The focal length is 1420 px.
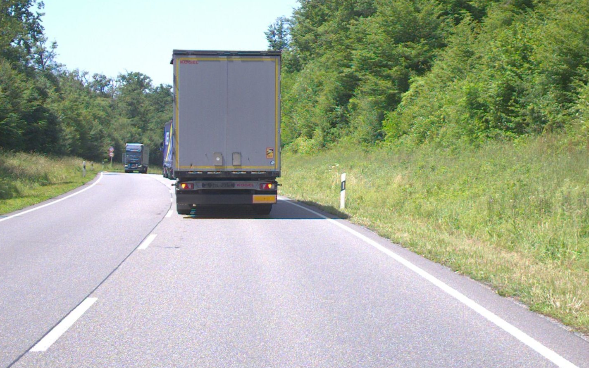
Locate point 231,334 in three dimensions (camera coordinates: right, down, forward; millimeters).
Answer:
(-526, 1245, 11818)

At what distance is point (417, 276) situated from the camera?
58.6 ft

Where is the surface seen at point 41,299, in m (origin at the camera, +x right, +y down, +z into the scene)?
(-2.64, 1.20, 14.80)

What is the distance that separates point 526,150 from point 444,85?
27.2 meters

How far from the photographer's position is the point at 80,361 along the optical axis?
34.1 ft

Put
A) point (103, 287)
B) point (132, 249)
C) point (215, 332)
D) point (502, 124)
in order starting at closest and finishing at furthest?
1. point (215, 332)
2. point (103, 287)
3. point (132, 249)
4. point (502, 124)

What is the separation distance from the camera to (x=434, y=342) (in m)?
11.7

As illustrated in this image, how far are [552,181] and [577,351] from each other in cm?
2228

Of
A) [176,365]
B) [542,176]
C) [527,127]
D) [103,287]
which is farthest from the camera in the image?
[527,127]

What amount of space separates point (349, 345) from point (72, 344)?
219 cm

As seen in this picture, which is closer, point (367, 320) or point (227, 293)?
point (367, 320)

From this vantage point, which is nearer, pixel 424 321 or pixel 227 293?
pixel 424 321

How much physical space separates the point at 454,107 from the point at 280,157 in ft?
106

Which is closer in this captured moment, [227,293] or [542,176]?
[227,293]

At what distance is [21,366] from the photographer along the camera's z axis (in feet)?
33.5

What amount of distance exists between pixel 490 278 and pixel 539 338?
18.3 feet

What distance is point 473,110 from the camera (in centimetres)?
5893

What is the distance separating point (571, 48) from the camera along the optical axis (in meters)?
43.5

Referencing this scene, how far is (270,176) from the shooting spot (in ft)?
107

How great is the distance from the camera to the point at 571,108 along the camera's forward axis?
141 feet

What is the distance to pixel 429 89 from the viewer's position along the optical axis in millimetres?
73122

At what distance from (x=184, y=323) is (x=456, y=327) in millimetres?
2421

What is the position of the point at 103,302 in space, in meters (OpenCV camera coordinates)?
(-1.94, 1.20, 14.40)
